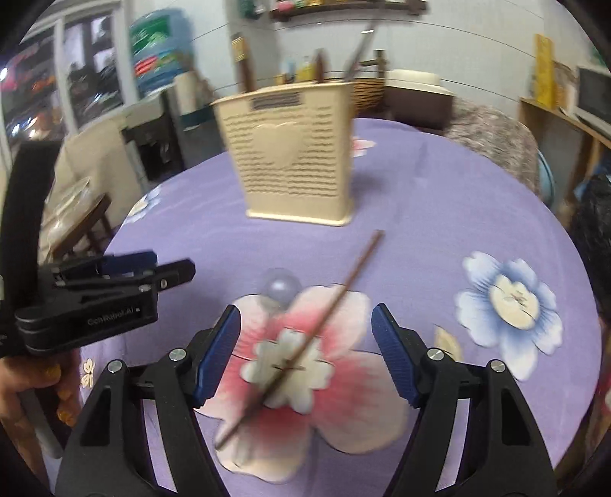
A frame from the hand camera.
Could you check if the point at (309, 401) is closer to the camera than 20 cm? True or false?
true
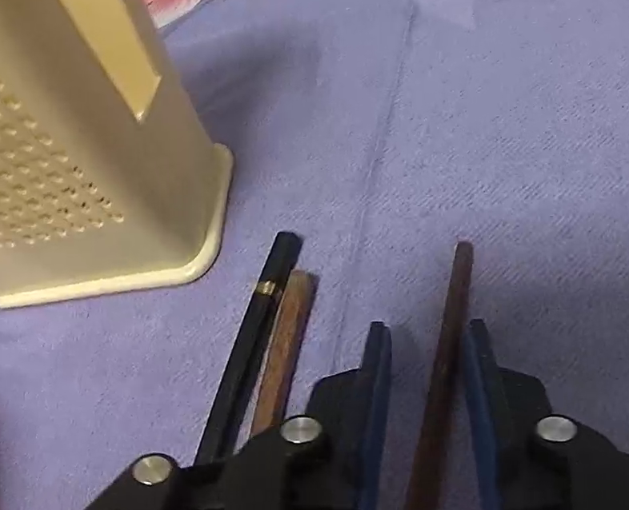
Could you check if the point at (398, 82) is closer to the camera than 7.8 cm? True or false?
false
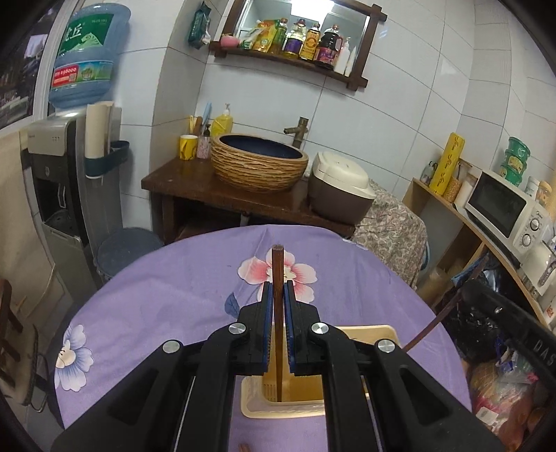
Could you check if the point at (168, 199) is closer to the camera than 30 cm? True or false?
false
